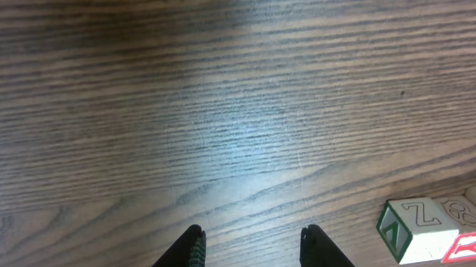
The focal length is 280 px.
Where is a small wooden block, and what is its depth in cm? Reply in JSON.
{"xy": [417, 231], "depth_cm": 16.4}
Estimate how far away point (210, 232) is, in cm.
18.0
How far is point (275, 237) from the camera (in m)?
0.192
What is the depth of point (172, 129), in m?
0.135
